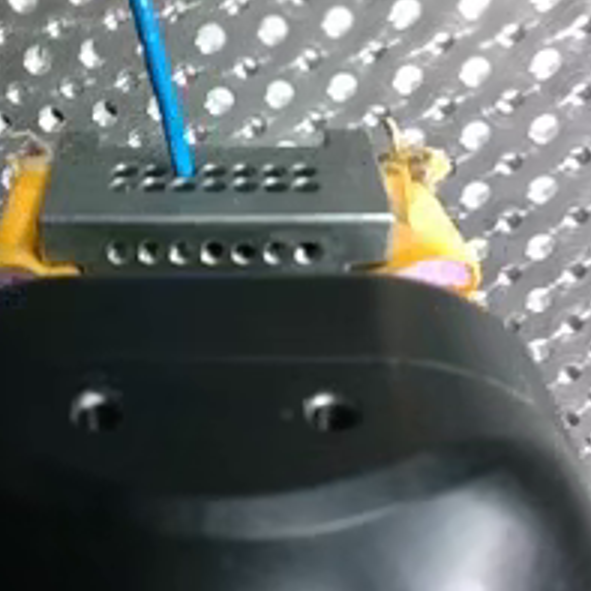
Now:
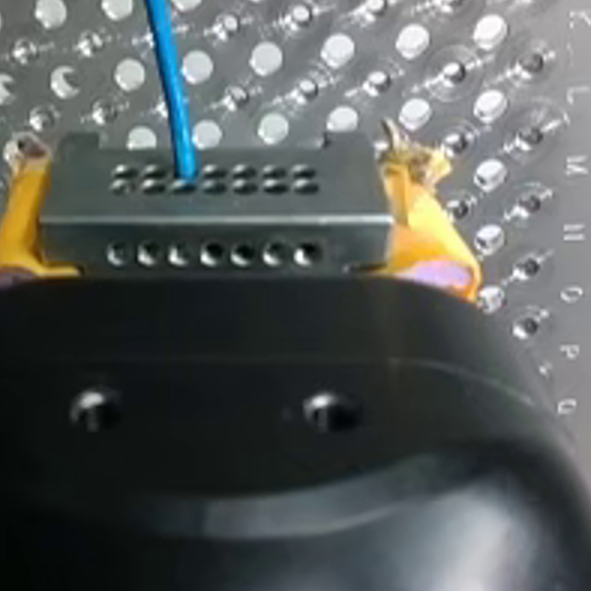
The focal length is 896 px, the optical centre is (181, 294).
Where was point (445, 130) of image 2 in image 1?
[505, 86]
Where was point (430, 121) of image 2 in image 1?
[491, 78]
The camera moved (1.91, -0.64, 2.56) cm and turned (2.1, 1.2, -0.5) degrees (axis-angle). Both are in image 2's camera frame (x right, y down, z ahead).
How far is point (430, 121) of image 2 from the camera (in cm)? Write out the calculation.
Same point in image 1: (491, 78)
Lens distortion: small
Corrected for the turn = (491, 78) rotated by (-2.1, -1.2, 0.5) degrees = (469, 116)
Disparity in x = 469 − 430 = 39 px
Pixels from centre = 469 − 181 = 288 px
Depth = (focal length × move right − pixels from centre × move ahead) / disparity = (896 × 1.91 − 288 × 2.56) / 39 = (1711.36 − 737.28) / 39 = 974.08 / 39 = 25.0 cm
